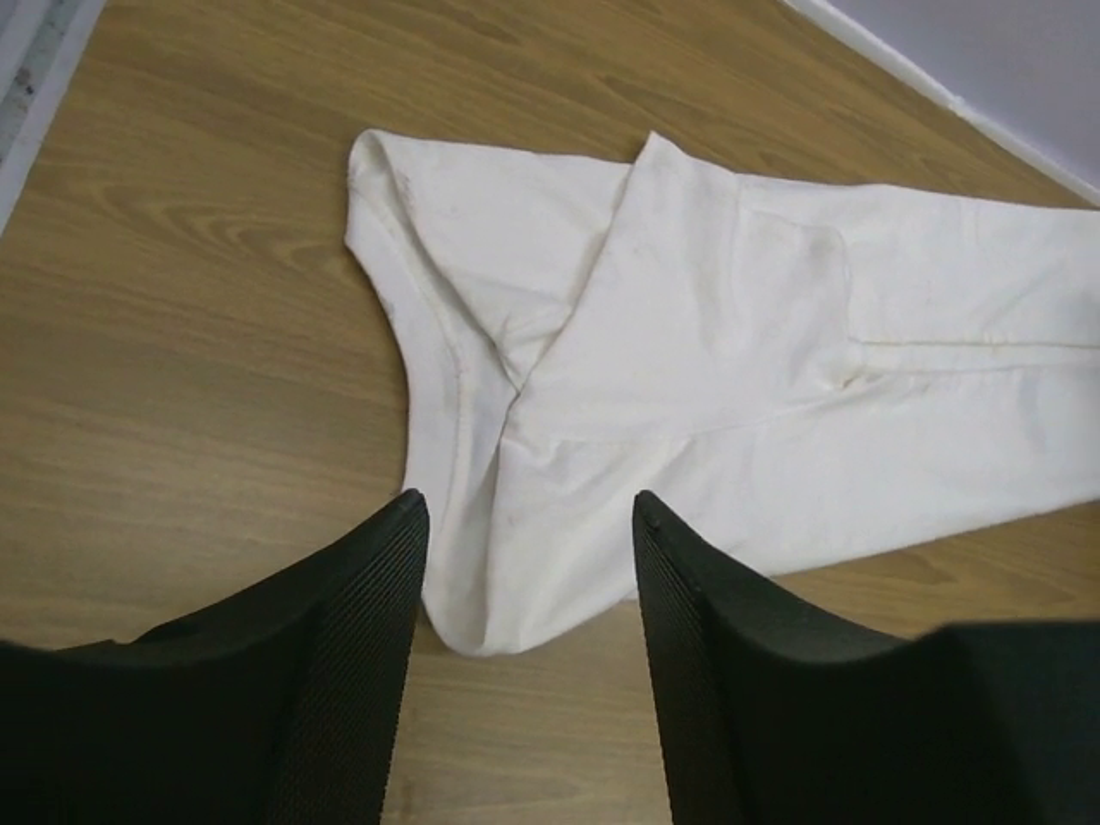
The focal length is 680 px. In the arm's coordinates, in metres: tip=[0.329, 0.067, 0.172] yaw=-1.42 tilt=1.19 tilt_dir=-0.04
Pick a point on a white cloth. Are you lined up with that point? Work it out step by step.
White cloth: at (837, 370)
Spot straight below the gripper: (380, 556)
Offset right in the image ~ 0.264 m
Offset up in the image ~ 0.118 m
Image right, in the arm's axes = (cos(yaw), sin(yaw)) = (cos(-1.42), sin(-1.42)) = (0.150, -0.989)
Image up, in the arm's axes = (-sin(yaw), cos(yaw)) = (0.989, 0.150)
Move = offset right * image right + offset up * image up = 0.264 * (0.150, -0.989) + 0.118 * (0.989, 0.150) = (0.156, -0.243) m
New position = tip + move = (0.329, 0.067) + (0.156, -0.243) = (0.485, -0.176) m
Distance to move = sqrt(0.156**2 + (-0.243)**2) = 0.289 m
Lined up (within 0.02 m)? 0.289 >= 0.02, so no
